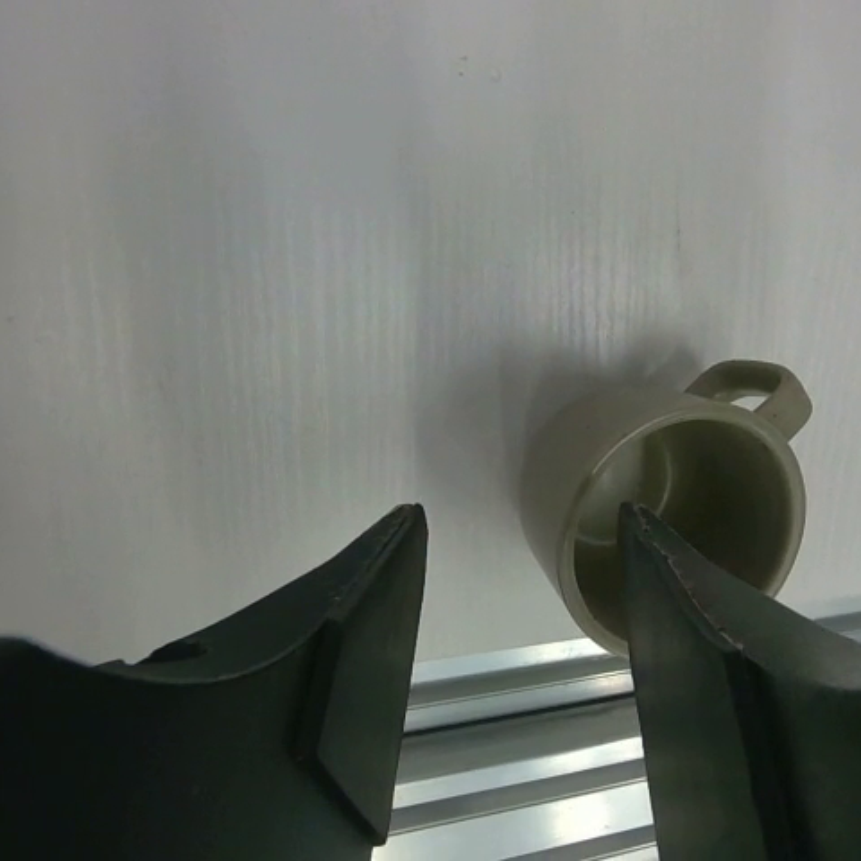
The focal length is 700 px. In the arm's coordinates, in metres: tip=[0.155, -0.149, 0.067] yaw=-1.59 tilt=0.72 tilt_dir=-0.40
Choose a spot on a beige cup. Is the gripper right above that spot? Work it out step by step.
Beige cup: pixel (707, 461)
Spot straight below the gripper: (462, 462)
Offset right in the picture ≈ 0.056 m
Offset up in the picture ≈ 0.005 m
Picture right, in the arm's axes = (cos(yaw), sin(yaw)) = (cos(-1.59), sin(-1.59)) = (-0.019, -1.000)
Picture up, in the arm's axes = (-sin(yaw), cos(yaw)) = (1.000, -0.019)
Move = offset right × picture right + offset up × picture up = 0.056 × (-0.019, -1.000) + 0.005 × (1.000, -0.019) = (0.004, -0.056) m
New position = tip + move = (0.155, -0.149) + (0.004, -0.056) = (0.159, -0.205) m
Length of the move = √(0.004² + (-0.056)²) = 0.056 m
Lined up (within 0.02 m)? 0.056 ≥ 0.02, so no
